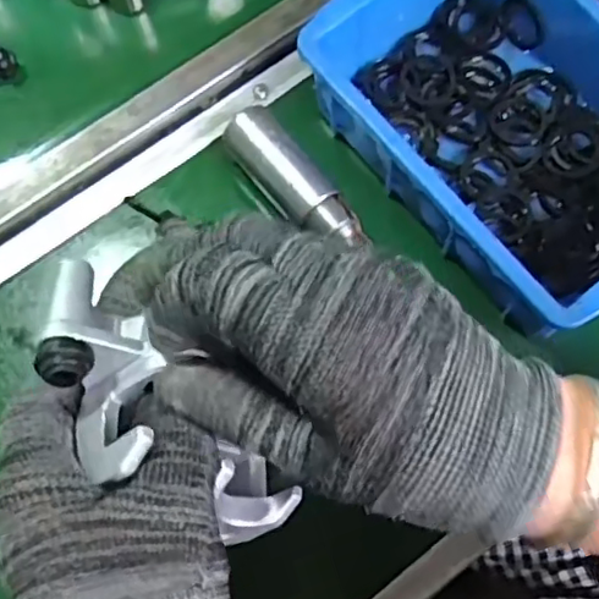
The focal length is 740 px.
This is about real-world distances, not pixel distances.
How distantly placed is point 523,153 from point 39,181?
0.874 feet

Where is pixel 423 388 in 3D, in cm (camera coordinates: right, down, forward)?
(3.6, 2.6, 20.8)

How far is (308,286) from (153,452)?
0.075m

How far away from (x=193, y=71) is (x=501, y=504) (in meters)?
0.307

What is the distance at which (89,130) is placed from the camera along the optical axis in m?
0.416

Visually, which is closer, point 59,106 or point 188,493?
point 188,493

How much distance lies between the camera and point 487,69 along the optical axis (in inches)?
16.85

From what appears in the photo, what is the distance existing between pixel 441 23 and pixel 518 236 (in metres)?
0.138

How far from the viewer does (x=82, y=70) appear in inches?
17.92

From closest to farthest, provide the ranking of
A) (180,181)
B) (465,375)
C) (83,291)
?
1. (465,375)
2. (83,291)
3. (180,181)

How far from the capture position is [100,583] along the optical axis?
209 millimetres

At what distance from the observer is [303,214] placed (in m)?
0.388

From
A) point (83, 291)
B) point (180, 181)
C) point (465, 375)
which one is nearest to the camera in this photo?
point (465, 375)

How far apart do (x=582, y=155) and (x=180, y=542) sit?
0.307m

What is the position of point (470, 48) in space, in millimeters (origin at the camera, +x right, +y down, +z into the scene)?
(99, -144, 430)

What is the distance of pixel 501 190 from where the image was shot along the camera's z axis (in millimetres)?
403

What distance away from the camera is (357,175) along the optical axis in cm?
42.8

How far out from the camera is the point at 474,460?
0.212 metres

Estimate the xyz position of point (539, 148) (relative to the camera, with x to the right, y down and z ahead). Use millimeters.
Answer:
(133, -83, 407)

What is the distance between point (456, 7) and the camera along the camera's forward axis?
43.2cm

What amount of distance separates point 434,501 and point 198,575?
7.3 cm

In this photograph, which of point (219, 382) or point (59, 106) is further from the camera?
point (59, 106)

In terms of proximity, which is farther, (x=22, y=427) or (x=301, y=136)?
(x=301, y=136)
